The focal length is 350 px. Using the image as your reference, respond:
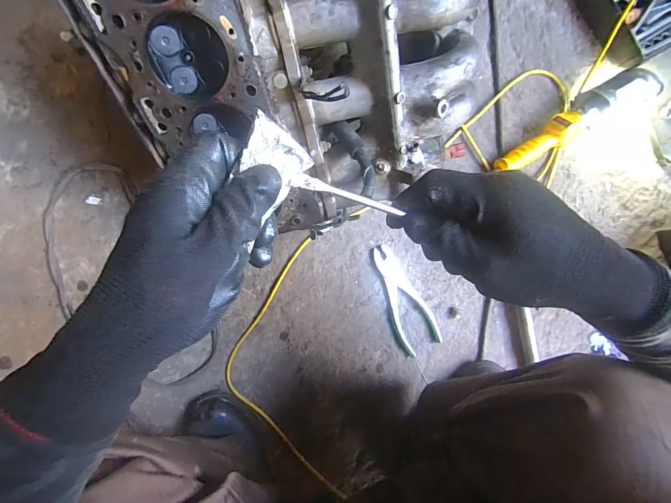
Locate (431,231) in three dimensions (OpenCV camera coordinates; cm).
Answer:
(6.4, -1.3, 23.2)

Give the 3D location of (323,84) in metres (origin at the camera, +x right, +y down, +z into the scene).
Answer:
(-0.014, -0.186, 0.389)

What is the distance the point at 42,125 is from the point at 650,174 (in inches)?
42.70

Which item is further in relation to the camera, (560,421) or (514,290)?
(560,421)

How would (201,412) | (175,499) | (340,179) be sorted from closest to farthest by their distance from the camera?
(175,499), (340,179), (201,412)

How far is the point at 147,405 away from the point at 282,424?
22.3 centimetres

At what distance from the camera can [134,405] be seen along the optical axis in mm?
558

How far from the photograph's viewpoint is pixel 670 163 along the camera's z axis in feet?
2.20

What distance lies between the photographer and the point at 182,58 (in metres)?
0.34

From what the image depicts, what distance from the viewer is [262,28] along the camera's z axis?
1.129ft

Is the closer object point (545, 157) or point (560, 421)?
point (560, 421)

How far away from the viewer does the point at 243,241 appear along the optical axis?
180mm

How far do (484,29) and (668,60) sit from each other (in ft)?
1.13

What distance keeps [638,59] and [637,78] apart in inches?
3.10

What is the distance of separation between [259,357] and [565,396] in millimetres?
454

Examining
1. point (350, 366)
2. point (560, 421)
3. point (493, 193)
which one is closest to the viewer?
point (493, 193)

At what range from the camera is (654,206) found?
67.5 cm

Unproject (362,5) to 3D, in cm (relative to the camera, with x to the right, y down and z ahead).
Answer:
(2.6, -23.3, 32.9)

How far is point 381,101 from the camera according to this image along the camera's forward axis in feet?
1.25

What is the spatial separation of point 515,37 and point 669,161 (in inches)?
15.01

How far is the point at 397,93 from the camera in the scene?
1.206 feet

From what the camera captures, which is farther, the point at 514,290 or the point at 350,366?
the point at 350,366

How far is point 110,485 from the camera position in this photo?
25.0 cm
